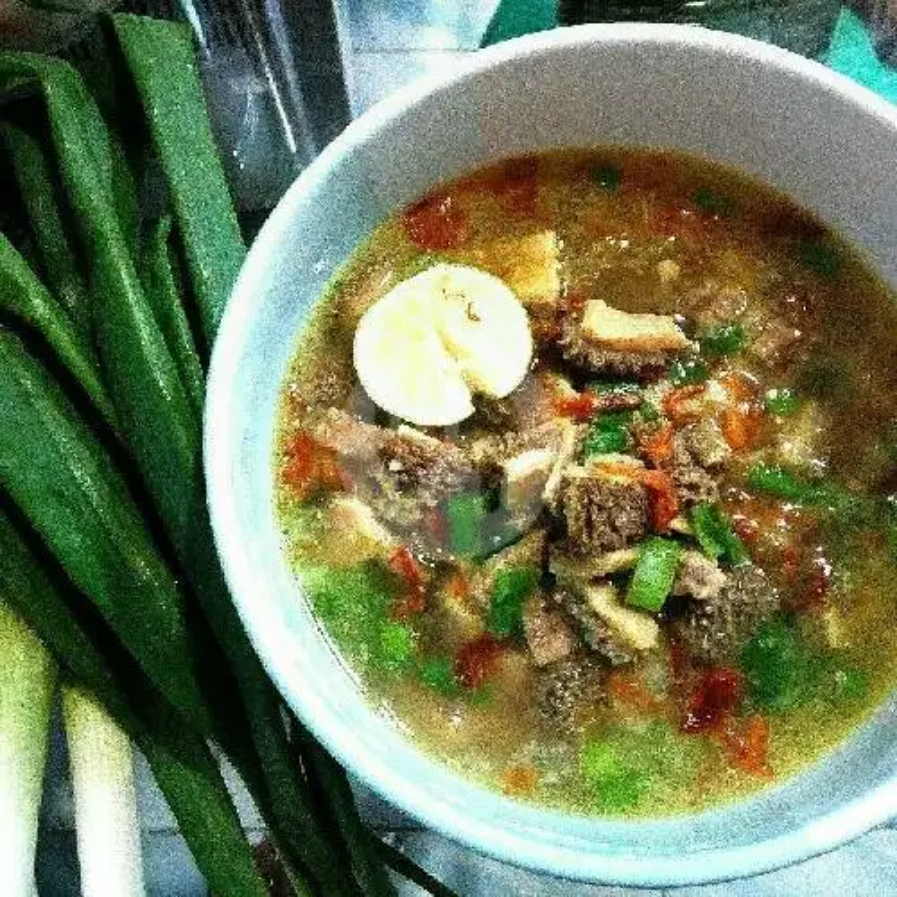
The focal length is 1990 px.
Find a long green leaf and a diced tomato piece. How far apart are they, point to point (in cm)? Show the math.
Long green leaf: at (187, 155), depth ≈ 48.5 cm
Diced tomato piece: at (436, 223), depth ≈ 47.8 cm
Offset across the image ≈ 6.3 cm
Depth offset = 48.5 − 47.8 = 0.7 cm
Straight-line distance = √(offset across the image² + depth offset²) = √(6.3² + 0.7²) = 6.3 cm
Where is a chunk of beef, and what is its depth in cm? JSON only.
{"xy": [395, 467], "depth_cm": 47.0}
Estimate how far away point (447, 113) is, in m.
0.452
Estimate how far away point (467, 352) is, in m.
0.473
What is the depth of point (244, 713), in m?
0.496
